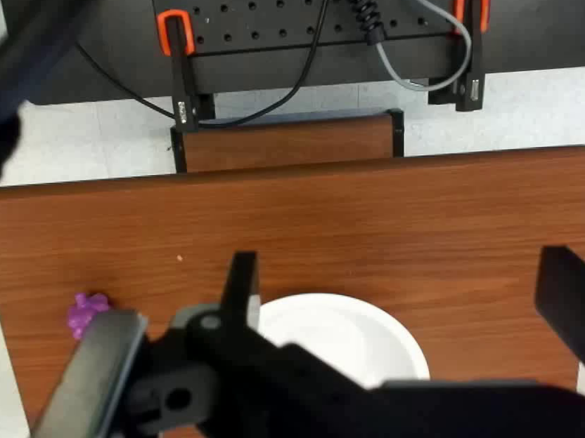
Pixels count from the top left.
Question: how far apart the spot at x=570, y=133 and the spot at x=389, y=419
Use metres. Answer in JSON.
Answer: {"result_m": 1.312}

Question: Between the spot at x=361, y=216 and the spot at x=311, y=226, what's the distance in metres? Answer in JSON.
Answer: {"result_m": 0.048}

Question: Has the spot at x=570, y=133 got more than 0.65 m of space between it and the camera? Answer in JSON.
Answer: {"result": true}

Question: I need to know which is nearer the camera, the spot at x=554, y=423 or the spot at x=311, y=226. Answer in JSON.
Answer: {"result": "spot at x=554, y=423"}

